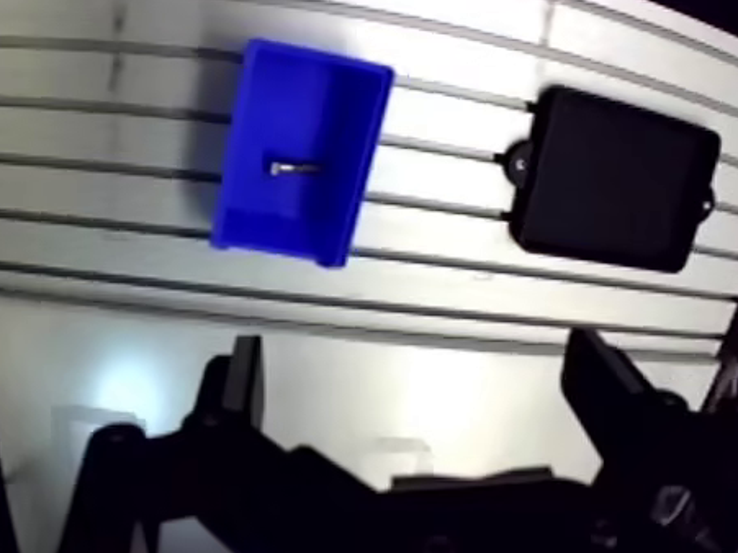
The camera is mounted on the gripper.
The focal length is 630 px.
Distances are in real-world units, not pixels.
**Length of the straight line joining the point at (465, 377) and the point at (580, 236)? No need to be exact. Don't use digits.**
Seventeen centimetres

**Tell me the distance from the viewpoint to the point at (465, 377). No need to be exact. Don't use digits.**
Sixty centimetres

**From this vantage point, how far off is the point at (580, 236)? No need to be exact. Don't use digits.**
Fifty-seven centimetres

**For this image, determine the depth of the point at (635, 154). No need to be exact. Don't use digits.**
Fifty-four centimetres

